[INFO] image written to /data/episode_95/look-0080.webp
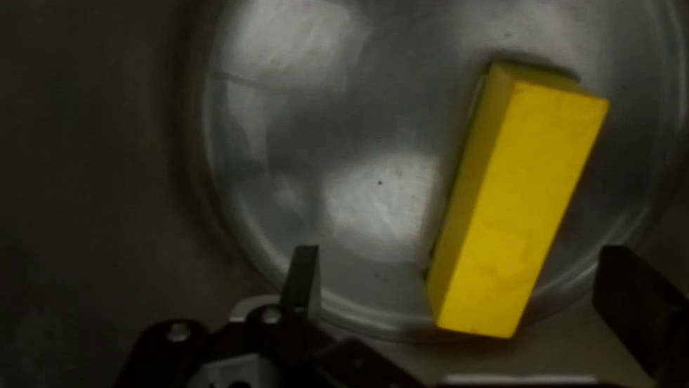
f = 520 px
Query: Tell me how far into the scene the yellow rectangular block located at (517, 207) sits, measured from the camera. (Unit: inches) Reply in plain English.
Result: Roughly 5.7 inches.
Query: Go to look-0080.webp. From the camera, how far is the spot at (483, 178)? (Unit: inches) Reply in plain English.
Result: I'd estimate 5.6 inches.
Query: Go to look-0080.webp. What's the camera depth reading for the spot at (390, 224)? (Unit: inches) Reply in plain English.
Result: Its depth is about 7.1 inches.
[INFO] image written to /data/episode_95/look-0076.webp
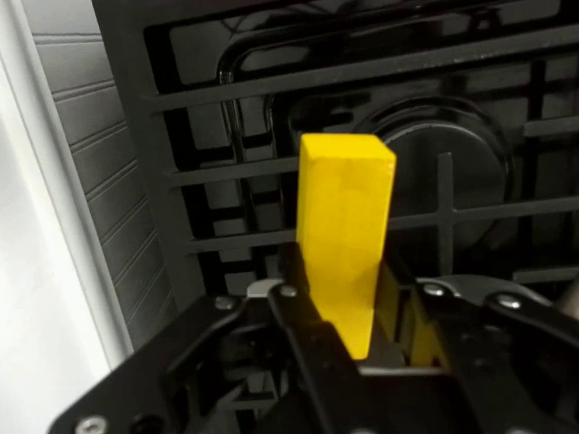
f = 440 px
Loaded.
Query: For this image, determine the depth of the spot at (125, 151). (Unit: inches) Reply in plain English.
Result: 17.8 inches, roughly.
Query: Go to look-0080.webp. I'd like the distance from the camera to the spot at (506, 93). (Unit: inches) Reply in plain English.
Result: Its depth is about 5.3 inches.
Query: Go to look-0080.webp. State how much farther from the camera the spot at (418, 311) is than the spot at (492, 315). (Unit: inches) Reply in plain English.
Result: The spot at (418, 311) sits 1.3 inches further back.
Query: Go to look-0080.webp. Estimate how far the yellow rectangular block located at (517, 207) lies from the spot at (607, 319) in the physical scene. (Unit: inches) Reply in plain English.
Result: It's about 1.7 inches.
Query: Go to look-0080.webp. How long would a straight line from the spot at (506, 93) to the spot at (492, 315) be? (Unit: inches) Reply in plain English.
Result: About 2.8 inches, straight-line.
